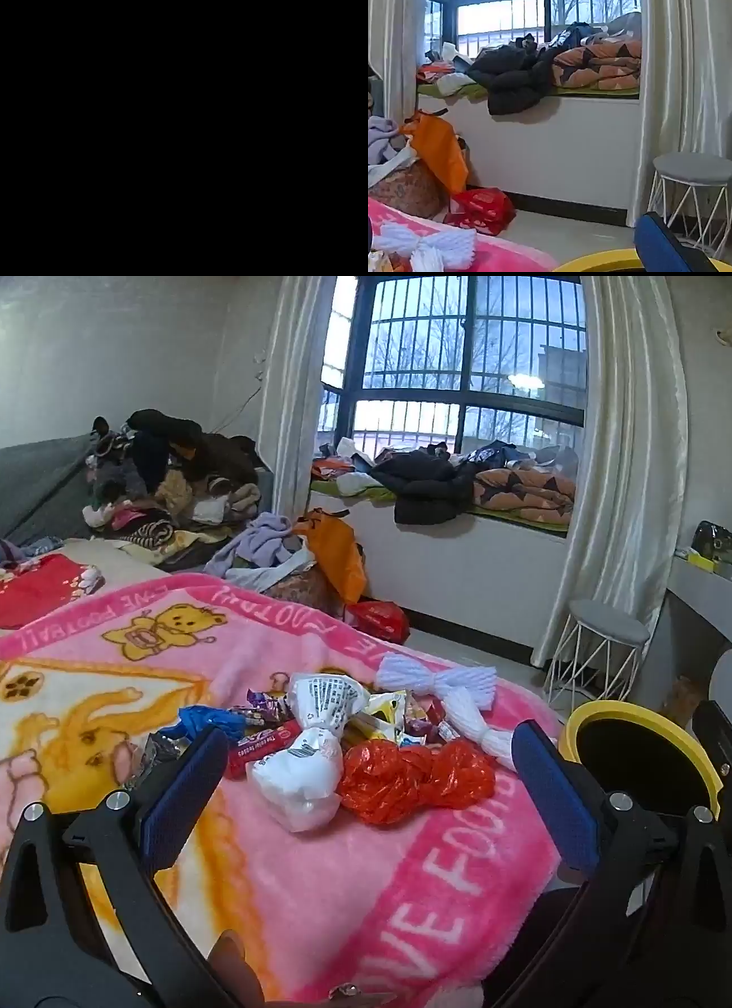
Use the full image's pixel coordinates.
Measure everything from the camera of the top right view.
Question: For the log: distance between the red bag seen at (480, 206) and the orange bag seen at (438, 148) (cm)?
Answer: 36 cm

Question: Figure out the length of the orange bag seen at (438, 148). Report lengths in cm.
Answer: 48 cm

